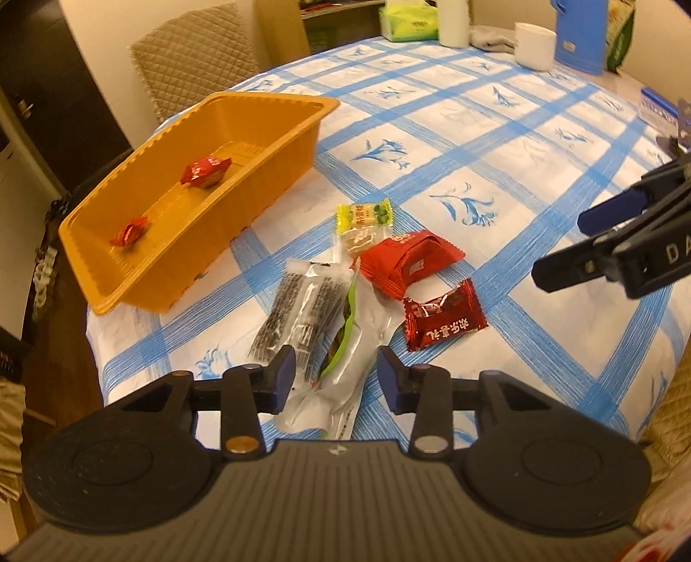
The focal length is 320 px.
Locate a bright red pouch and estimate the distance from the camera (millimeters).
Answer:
(407, 262), 205 millimeters

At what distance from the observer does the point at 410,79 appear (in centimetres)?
43.1

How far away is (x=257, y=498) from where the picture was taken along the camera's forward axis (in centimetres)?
4.5

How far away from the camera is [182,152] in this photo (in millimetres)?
353

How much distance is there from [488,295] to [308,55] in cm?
109.2

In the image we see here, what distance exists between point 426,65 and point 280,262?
46.1 cm

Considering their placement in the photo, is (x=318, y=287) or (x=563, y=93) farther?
(x=563, y=93)

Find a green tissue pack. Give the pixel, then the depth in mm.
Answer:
(407, 21), 539 mm

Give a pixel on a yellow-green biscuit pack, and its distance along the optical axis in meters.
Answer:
[362, 218], 0.249 meters

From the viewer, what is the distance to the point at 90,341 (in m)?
0.259

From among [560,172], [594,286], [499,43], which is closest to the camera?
[594,286]

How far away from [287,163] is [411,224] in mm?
122

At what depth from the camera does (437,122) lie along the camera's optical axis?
34.0 centimetres

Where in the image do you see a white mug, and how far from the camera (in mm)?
(534, 44), 386 mm

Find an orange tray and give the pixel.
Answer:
[276,143]

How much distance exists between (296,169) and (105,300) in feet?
0.681

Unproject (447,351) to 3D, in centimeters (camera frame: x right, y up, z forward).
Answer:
(6.8, -4.8, 18.8)

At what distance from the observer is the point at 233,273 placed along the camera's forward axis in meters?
0.255

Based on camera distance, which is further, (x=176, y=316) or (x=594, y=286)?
(x=176, y=316)

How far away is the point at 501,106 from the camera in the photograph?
1.157ft

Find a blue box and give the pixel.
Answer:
(581, 34)

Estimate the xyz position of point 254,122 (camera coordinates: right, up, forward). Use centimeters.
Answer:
(-10.0, 18.1, 34.8)

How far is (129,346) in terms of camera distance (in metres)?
0.232
